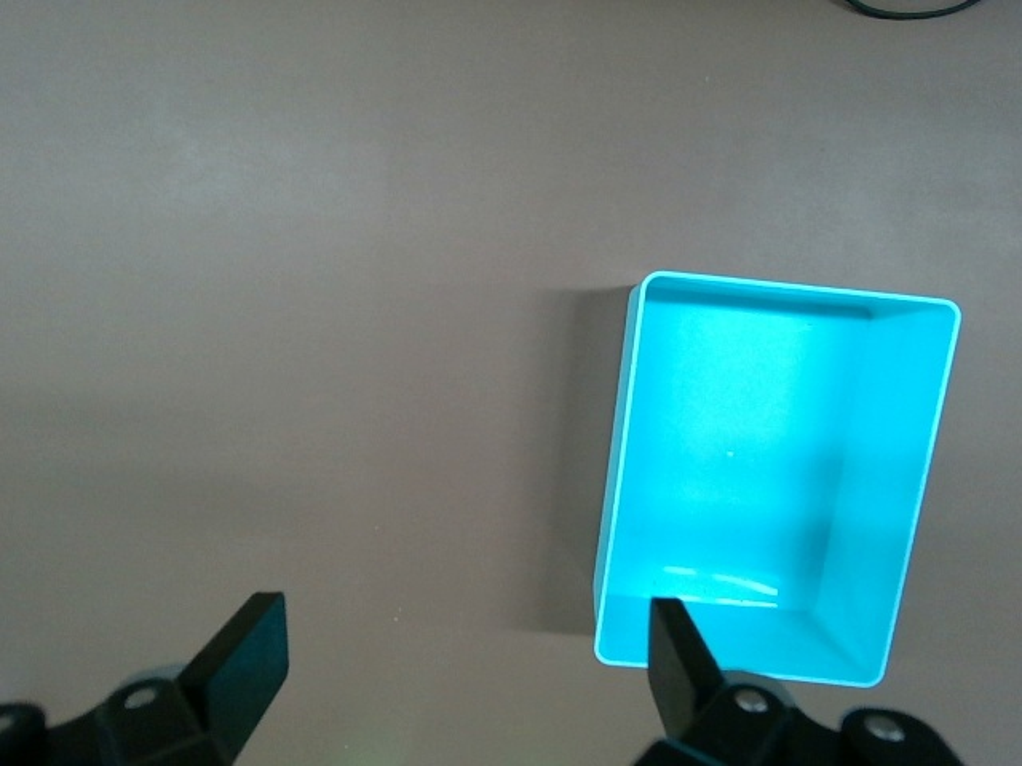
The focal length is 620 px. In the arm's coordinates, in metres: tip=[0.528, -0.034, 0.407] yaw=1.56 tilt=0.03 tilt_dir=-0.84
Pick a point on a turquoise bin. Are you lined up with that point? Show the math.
Turquoise bin: pixel (799, 291)
Spot straight below the gripper: (509, 389)
Gap right in the image ≈ 0.222 m
Gap up in the image ≈ 0.086 m
Image right, in the arm's axes = (cos(yaw), sin(yaw)) = (cos(1.56), sin(1.56)) = (0.011, 1.000)
Image up, in the arm's axes = (-sin(yaw), cos(yaw)) = (-1.000, 0.011)
Move = gap right * image right + gap up * image up = 0.222 * (0.011, 1.000) + 0.086 * (-1.000, 0.011) = (-0.084, 0.223) m
Goal = tip + move = (0.528, -0.034) + (-0.084, 0.223) = (0.444, 0.189) m
Length of the move = sqrt((-0.084)^2 + 0.223^2) = 0.238 m
Lined up (within 0.02 m)? 0.238 >= 0.02, so no
